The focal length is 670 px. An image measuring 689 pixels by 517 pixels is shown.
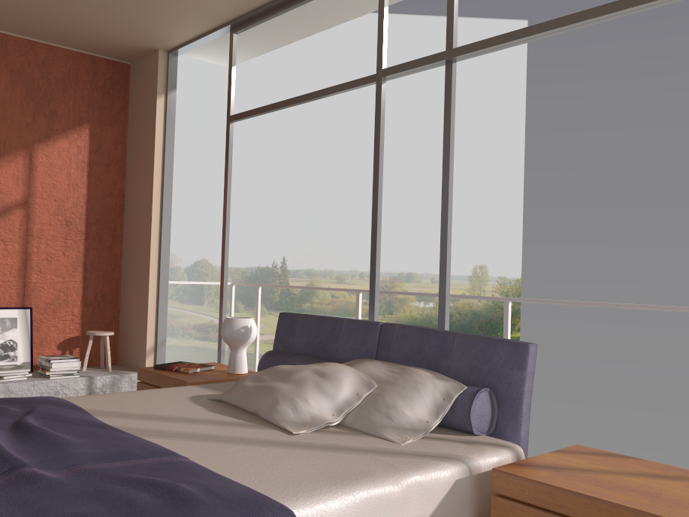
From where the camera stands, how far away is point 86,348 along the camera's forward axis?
19.9ft

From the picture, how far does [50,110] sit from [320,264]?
17192 millimetres

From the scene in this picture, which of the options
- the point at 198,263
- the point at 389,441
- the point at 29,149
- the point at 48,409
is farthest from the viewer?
the point at 198,263

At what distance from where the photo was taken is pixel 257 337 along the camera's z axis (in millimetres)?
6120

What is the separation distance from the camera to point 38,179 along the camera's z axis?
18.9 ft

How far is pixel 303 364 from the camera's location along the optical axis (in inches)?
134

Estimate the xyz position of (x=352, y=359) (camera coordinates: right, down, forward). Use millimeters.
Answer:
(38, 517, 3412)

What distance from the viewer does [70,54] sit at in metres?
5.96

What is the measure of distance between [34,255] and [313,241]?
17.2m

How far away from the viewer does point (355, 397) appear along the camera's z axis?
2770mm

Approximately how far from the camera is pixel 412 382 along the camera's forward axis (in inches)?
109

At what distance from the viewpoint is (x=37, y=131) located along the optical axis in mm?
5768

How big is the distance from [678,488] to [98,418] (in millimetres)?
2118

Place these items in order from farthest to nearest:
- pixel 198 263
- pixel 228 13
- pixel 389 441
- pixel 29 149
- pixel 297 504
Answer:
pixel 198 263 → pixel 29 149 → pixel 228 13 → pixel 389 441 → pixel 297 504

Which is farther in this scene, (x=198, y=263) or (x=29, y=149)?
(x=198, y=263)

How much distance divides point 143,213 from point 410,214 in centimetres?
1761

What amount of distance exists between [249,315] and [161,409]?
19981mm

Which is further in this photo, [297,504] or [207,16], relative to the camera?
[207,16]

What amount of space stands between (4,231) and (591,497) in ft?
17.0

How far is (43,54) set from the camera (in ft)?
19.0

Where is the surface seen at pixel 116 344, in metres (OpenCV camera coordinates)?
(-2.16, 0.81, 6.26)

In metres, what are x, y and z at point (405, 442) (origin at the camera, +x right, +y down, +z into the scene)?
(0.22, 0.68, 2.47)

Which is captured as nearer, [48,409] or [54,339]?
[48,409]
